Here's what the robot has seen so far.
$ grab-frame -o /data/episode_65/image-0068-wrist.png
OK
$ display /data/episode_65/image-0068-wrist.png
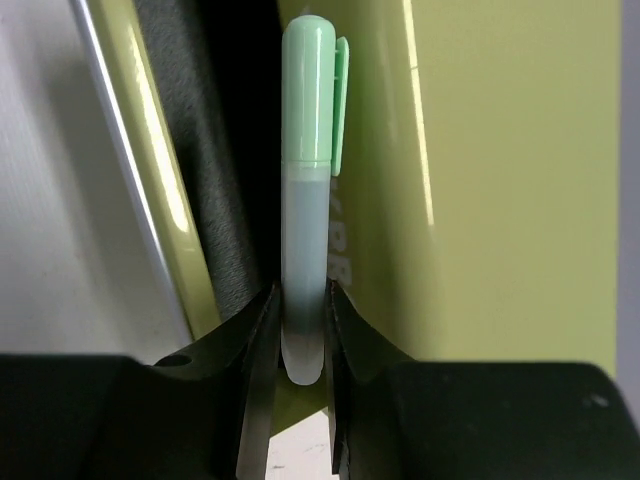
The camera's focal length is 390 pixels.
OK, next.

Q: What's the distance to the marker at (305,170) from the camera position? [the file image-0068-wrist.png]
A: 0.116 meters
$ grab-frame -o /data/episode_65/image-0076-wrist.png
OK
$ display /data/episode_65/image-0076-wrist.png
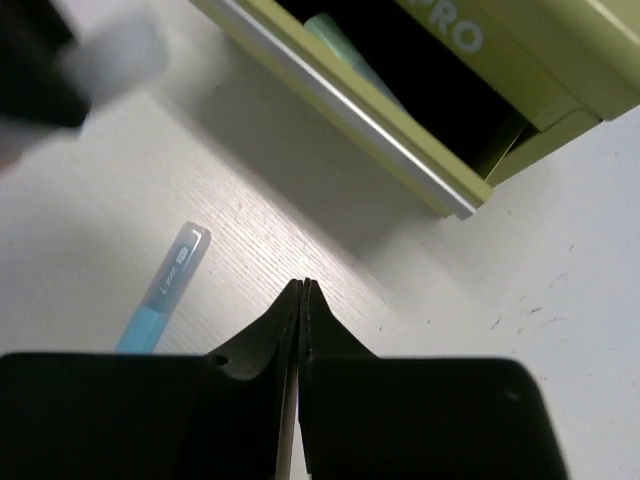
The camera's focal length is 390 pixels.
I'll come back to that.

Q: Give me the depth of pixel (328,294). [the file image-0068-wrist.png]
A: 0.128 meters
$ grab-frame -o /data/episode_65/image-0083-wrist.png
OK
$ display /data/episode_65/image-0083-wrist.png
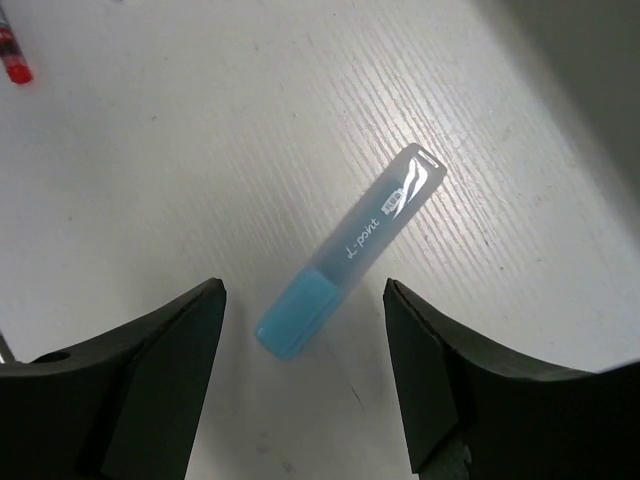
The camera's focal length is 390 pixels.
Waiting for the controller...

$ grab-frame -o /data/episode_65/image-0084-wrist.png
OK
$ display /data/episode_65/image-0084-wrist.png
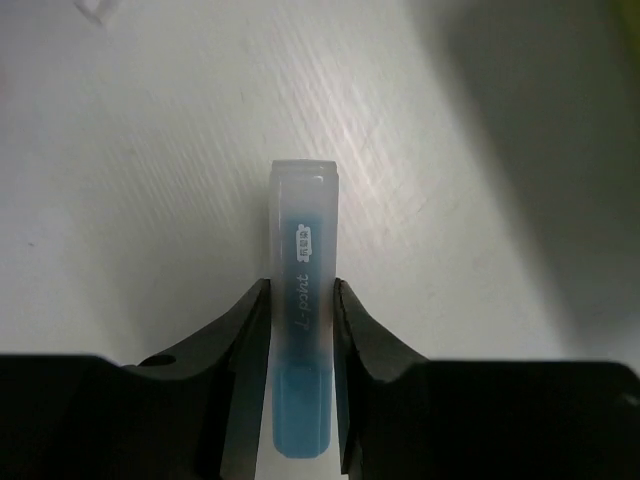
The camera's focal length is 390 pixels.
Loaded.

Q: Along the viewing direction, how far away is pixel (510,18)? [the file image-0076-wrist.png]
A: 0.190 meters
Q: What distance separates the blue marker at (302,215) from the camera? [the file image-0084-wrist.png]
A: 0.137 meters
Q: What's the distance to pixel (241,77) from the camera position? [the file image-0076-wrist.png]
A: 0.358 meters
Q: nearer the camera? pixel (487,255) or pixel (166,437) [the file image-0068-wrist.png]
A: pixel (166,437)
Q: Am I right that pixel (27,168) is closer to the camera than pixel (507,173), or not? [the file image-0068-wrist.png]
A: no
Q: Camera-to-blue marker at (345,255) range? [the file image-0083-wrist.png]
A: 0.178 meters
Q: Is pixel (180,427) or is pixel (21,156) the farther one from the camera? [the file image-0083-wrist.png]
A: pixel (21,156)
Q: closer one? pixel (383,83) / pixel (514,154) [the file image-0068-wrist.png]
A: pixel (383,83)
